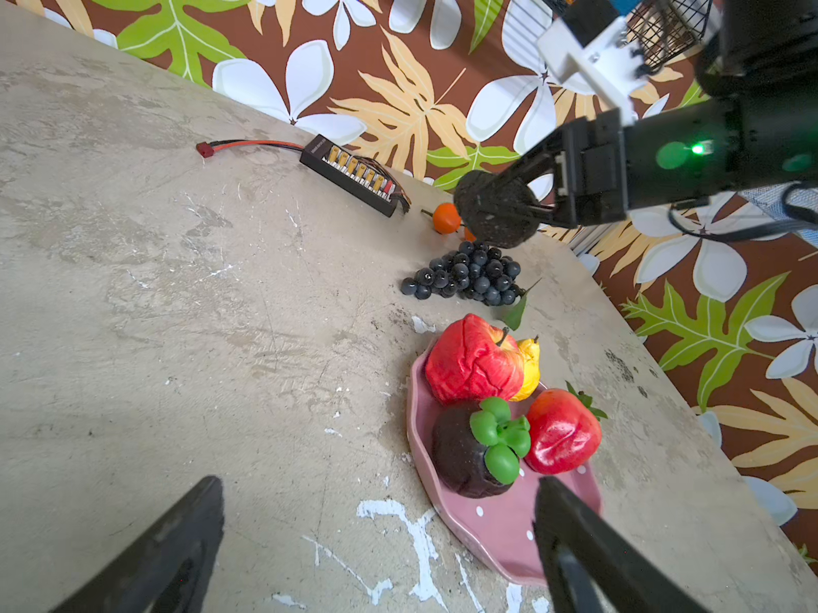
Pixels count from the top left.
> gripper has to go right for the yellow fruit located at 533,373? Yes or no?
yes
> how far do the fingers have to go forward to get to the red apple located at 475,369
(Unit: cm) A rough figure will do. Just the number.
15
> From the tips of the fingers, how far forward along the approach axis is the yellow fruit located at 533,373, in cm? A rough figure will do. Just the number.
19
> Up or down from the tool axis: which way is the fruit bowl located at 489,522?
down
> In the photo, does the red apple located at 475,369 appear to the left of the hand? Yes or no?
no
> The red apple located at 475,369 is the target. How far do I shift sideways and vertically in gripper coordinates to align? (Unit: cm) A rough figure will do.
7 to the right; 7 down
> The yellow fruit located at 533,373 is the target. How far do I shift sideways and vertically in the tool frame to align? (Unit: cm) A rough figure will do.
14 to the right; 11 down
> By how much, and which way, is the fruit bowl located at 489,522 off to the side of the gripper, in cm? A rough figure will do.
8 to the right
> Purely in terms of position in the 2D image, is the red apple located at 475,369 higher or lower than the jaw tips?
higher
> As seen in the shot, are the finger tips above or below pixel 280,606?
above
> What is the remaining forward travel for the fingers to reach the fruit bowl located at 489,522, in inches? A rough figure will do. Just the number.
4
